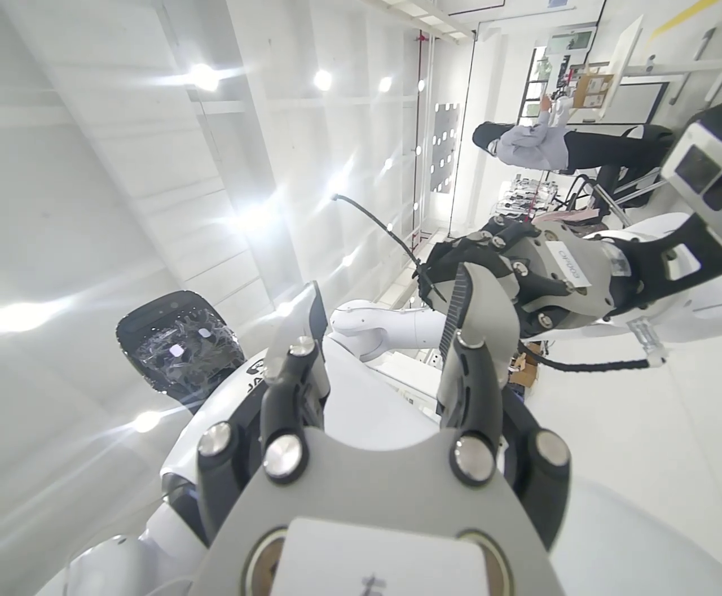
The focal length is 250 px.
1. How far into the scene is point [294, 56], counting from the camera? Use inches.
About 141.3 in
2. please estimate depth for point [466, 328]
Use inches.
About 3.4 in
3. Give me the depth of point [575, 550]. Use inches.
About 9.1 in
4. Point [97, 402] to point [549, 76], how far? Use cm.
About 862.1 cm
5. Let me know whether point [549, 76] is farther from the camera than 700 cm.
No
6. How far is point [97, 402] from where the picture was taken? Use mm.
About 2980 mm
